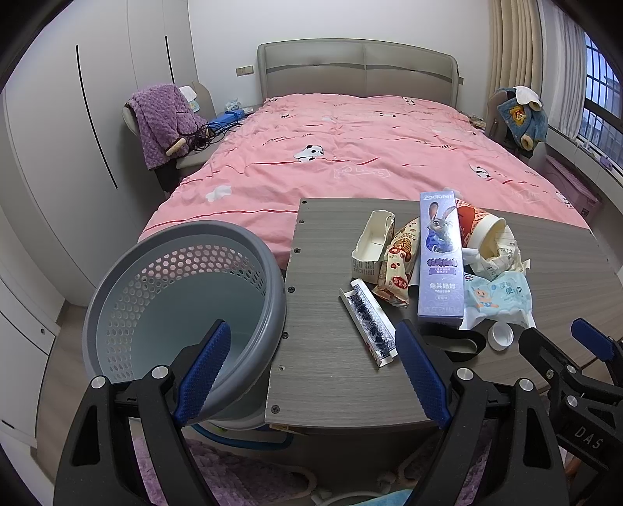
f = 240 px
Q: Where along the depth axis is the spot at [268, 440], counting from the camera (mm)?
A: 480 millimetres.
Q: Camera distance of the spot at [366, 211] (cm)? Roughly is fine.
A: 34 centimetres.
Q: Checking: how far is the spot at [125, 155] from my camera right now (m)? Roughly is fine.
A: 0.99 metres.
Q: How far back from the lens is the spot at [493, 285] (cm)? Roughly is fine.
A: 20 centimetres.
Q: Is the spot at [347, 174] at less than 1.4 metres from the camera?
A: Yes.
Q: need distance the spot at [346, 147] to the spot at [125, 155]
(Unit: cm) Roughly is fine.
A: 130 centimetres.
